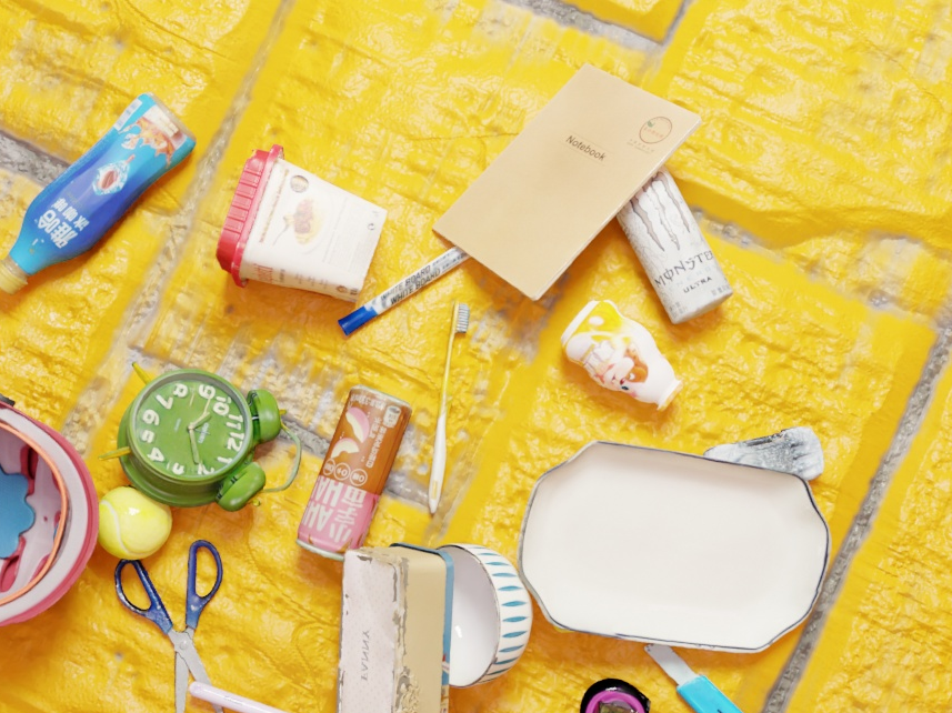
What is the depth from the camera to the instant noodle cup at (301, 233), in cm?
88.3
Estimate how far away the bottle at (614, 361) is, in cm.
87.5
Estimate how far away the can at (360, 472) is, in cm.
88.1
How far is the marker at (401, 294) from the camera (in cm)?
91.5
